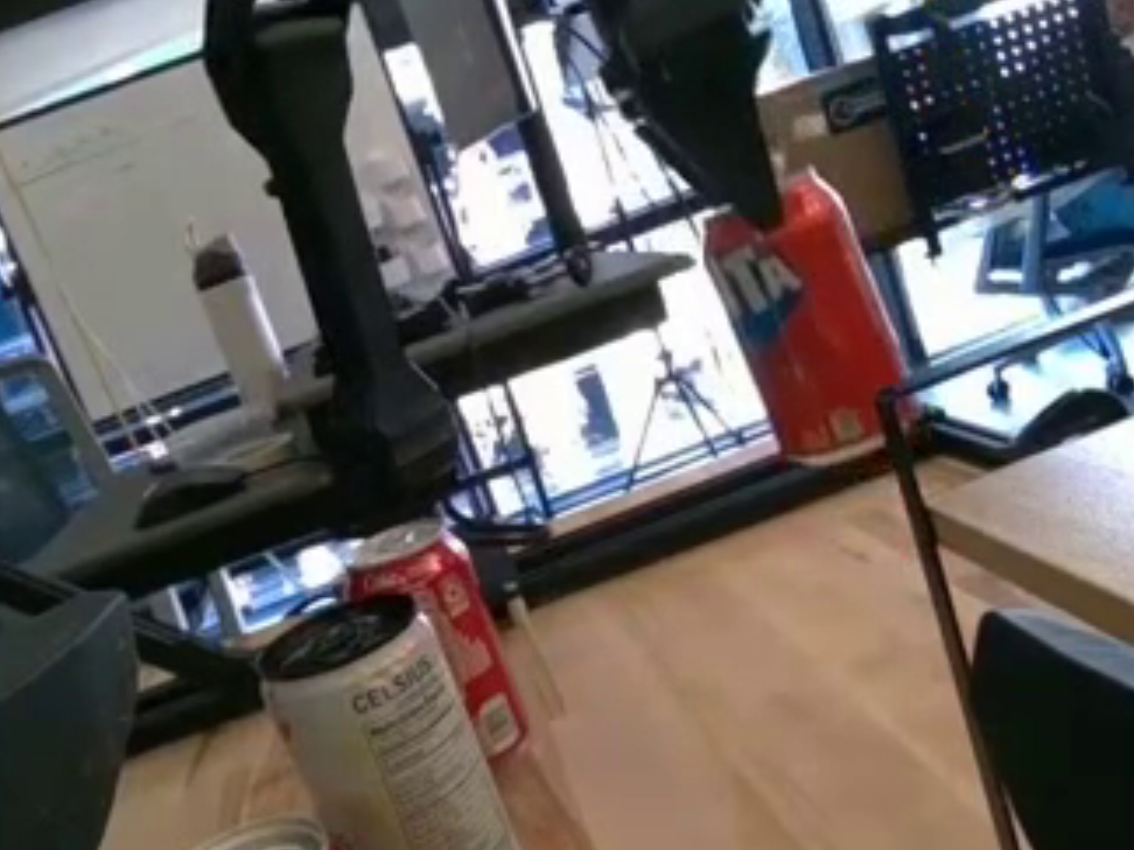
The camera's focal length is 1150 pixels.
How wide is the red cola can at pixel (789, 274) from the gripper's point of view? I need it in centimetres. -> about 6.0 cm
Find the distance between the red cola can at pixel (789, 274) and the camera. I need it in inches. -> about 19.2 in
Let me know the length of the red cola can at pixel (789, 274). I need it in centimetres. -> about 10.3 cm
